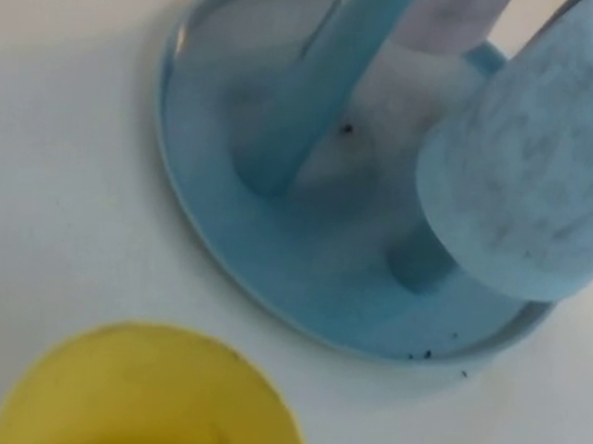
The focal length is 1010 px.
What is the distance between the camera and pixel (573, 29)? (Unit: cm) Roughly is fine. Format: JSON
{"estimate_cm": 29}
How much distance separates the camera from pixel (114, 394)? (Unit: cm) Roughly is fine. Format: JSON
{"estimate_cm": 27}
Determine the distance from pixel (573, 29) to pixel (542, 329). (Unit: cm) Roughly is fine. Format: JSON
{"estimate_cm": 16}
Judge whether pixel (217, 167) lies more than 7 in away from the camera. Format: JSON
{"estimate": true}
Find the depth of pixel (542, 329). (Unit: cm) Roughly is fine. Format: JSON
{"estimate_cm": 42}
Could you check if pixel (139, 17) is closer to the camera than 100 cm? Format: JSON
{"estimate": true}
